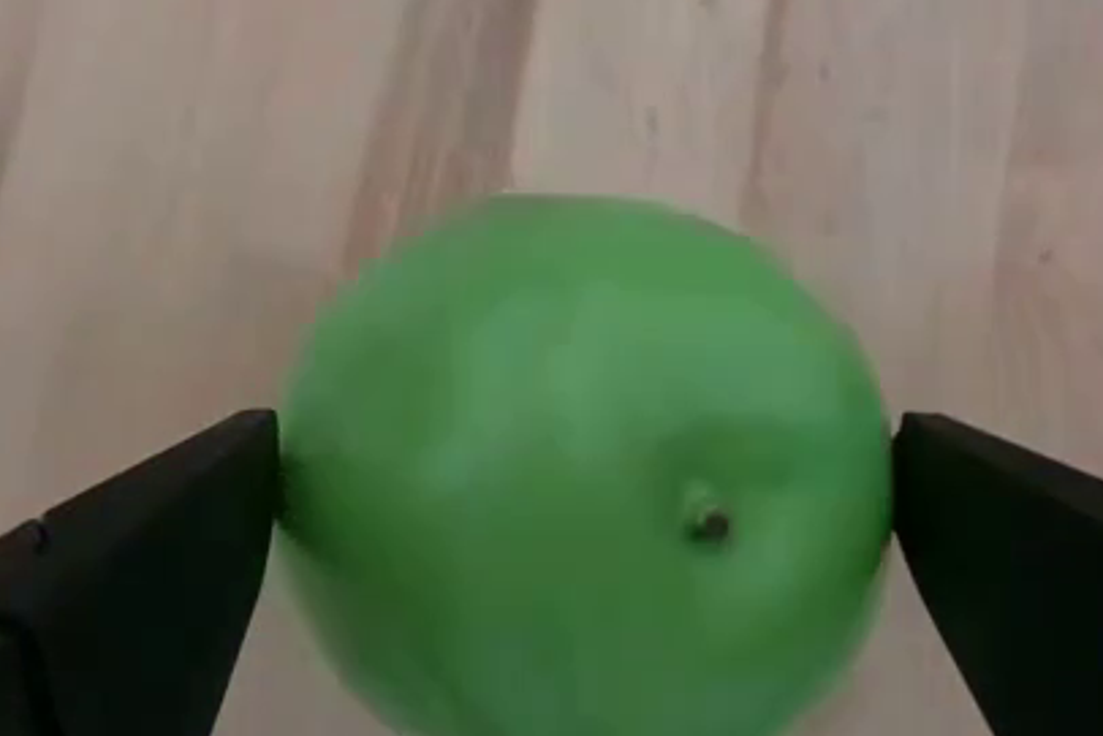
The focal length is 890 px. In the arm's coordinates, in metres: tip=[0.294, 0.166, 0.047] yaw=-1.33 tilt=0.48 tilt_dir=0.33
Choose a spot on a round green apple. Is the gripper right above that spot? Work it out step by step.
Round green apple: pixel (588, 425)
Where the gripper would land: (581, 446)
Error right in the image ~ 0.000 m
Error up in the image ~ 0.003 m
Image right, in the arm's axes = (cos(yaw), sin(yaw)) = (cos(-1.33), sin(-1.33)) = (0.238, -0.971)
Image up, in the arm's axes = (-sin(yaw), cos(yaw)) = (0.971, 0.238)
Move = error right * image right + error up * image up = 0.000 * (0.238, -0.971) + 0.003 * (0.971, 0.238) = (0.003, 0.001) m
Target = tip + move = (0.294, 0.166) + (0.003, 0.001) = (0.297, 0.167) m
Length of the move = sqrt(0.003**2 + 0.001**2) = 0.003 m
Lined up (within 0.02 m)? 0.003 < 0.02, so yes
